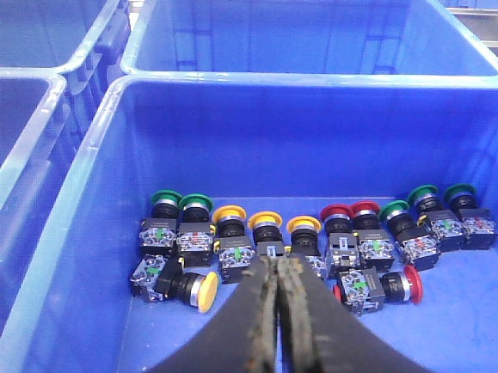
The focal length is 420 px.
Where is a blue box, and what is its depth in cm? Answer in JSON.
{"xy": [264, 42], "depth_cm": 72.2}
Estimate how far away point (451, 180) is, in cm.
52.5
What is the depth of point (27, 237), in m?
0.305
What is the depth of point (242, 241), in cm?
43.5
